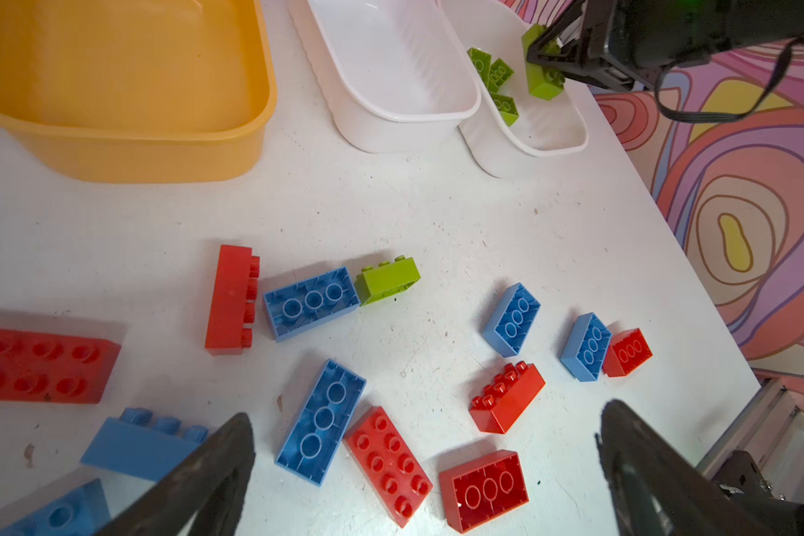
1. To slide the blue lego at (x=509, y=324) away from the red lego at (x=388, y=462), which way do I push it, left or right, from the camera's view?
right
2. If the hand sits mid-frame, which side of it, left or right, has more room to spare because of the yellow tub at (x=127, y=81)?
right
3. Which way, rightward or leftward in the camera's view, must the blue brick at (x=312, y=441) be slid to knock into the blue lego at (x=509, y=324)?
rightward
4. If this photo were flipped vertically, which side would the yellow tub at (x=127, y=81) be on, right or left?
left
